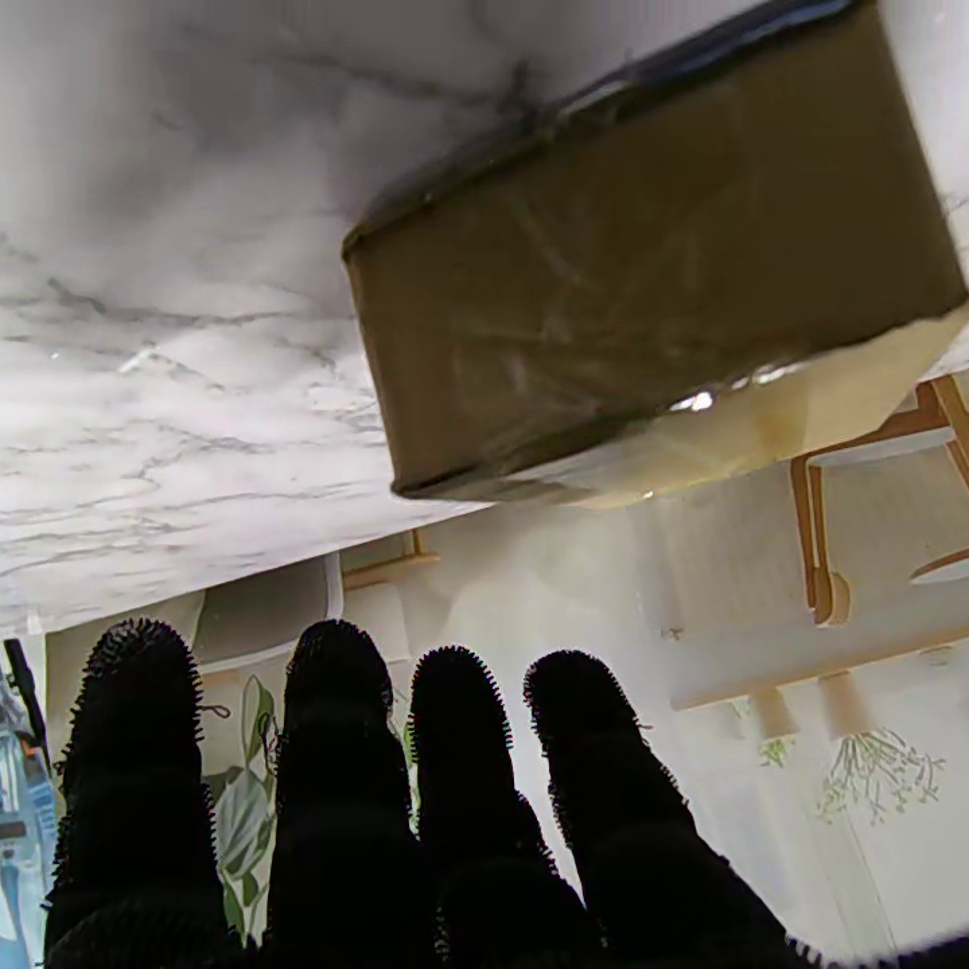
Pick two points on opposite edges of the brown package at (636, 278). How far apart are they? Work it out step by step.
Real size: about 8.1 cm
Edge pixels: (370, 369), (932, 178)
Size in pixels = sqrt((932 - 370)^2 + (369 - 178)^2) = 594 px
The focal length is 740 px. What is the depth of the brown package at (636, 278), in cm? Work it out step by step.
Depth = focal length * real size / size in pixels = 740 * 8.1 / 594 = 10.1 cm
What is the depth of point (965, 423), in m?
0.65
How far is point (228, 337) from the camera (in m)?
0.15
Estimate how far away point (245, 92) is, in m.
0.09
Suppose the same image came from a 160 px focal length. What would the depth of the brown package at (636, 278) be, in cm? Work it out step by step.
Depth = focal length * real size / size in pixels = 160 * 8.1 / 594 = 2.2 cm
